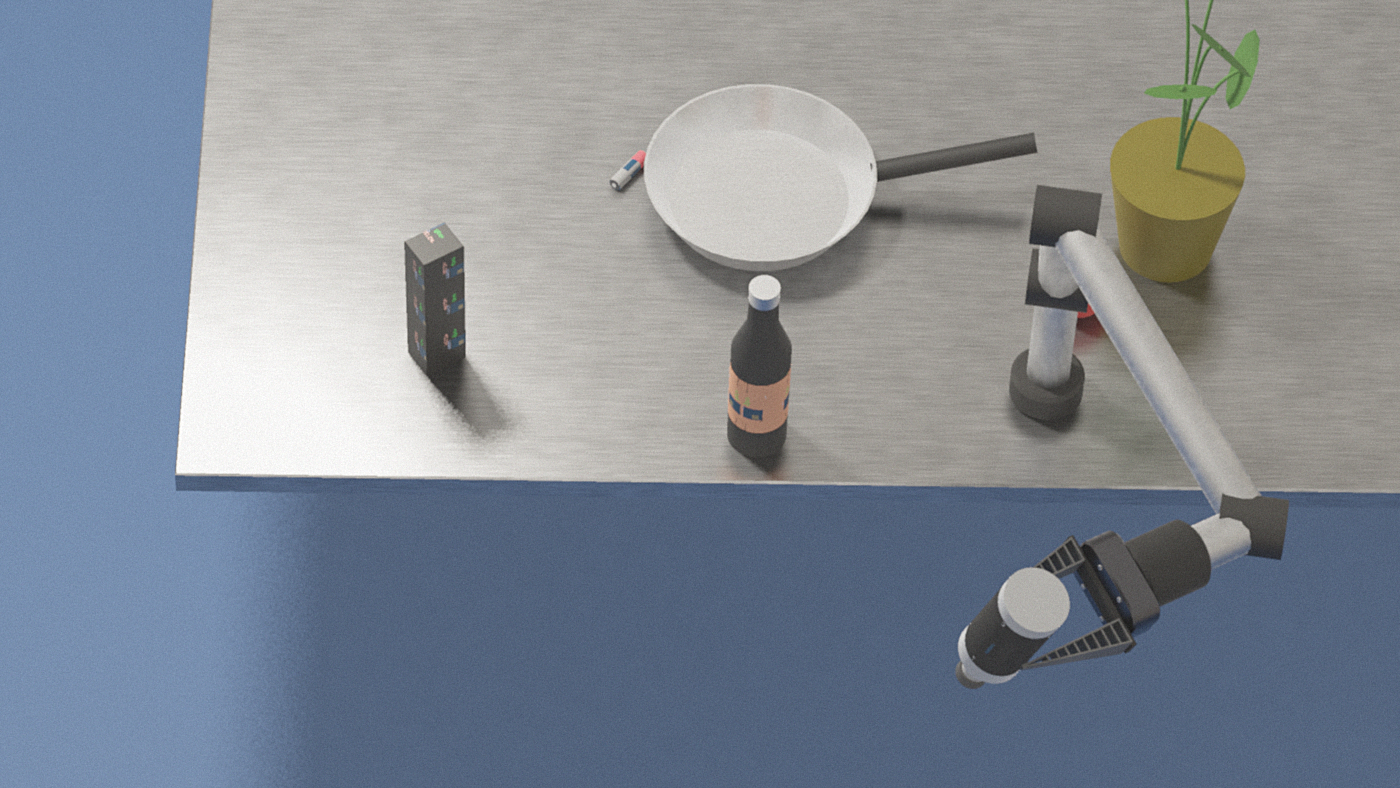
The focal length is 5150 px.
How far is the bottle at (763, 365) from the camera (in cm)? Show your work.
True size ≈ 5.9 cm
Edges: (730, 364), (790, 367)
Size in pixels = √((790 − 730)² + (367 − 364)²) = 60 px
Depth = focal length × true size / size in pixels = 5150 × 5.9 / 60 = 506.4 cm
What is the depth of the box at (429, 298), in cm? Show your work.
True size ≈ 5.8 cm
Edges: (406, 299), (464, 298)
Size in pixels = √((464 − 406)² + (299 − 298)²) = 58 px
Depth = focal length × true size / size in pixels = 5150 × 5.8 / 58 = 515.0 cm
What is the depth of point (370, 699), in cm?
585.4
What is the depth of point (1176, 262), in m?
5.244
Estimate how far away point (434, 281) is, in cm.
507.0
